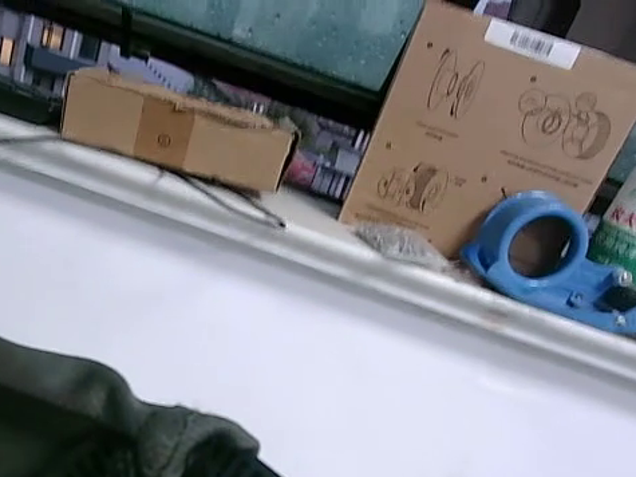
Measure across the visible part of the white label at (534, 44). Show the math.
True size ~ 7.9 cm
Edges: (488, 30), (576, 58)
Size in the image = sqrt((576 - 488)**2 + (58 - 30)**2) = 92 px
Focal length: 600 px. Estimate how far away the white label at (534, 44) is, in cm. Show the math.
Depth = focal length * true size / size in the image = 600 * 7.9 / 92 = 51.5 cm
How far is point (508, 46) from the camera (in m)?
0.522
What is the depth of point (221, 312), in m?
0.569
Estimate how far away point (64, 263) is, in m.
0.560
